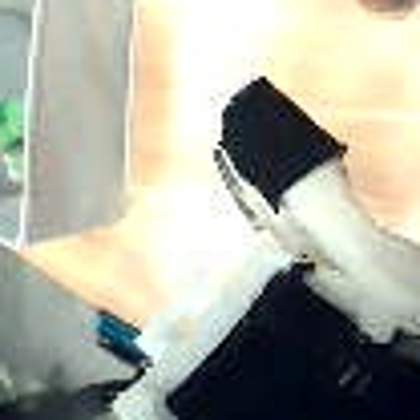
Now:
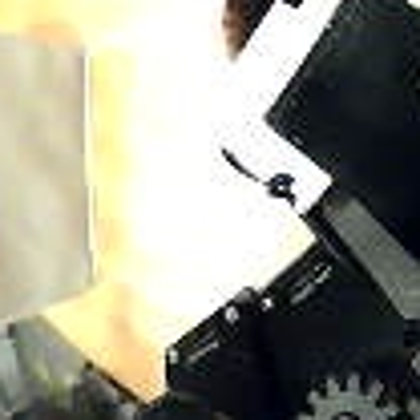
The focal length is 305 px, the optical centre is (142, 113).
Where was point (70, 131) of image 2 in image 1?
[119, 63]
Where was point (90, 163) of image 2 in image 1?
[131, 97]
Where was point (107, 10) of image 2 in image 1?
out of view
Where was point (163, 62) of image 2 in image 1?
[211, 5]
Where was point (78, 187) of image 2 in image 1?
[120, 115]
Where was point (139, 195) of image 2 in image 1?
[181, 116]
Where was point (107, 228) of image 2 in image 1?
[143, 155]
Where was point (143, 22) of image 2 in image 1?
out of view
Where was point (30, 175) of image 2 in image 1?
[86, 91]
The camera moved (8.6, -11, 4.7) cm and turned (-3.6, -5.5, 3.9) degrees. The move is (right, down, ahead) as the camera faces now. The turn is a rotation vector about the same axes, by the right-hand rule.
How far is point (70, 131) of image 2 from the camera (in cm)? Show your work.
Same point in image 1: (119, 63)
Lens distortion: small
Corrected for the turn = (119, 63) rotated by (3.6, 5.5, -3.9) degrees = (144, 44)
Shift in y = 44 - 131 = -87 px
Pixels from centre = 44 - 113 = -69 px
Depth = (focal length * move down - pixels from centre * move ahead) / shift = (305 * (-11) - (-69) * 4.7) / (-87) = (-3355 - (-324.3)) / (-87) = -3030.7 / (-87) = 34.8 cm
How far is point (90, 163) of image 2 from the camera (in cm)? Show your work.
Same point in image 1: (131, 97)
Lens distortion: small
Corrected for the turn = (131, 97) rotated by (3.6, 5.5, -3.9) degrees = (159, 77)
Shift in y = 77 - 163 = -86 px
Pixels from centre = 77 - 113 = -36 px
Depth = (focal length * move down - pixels from centre * move ahead) / shift = (305 * (-11) - (-36) * 4.7) / (-86) = (-3355 - (-169.2)) / (-86) = -3185.8 / (-86) = 37.0 cm
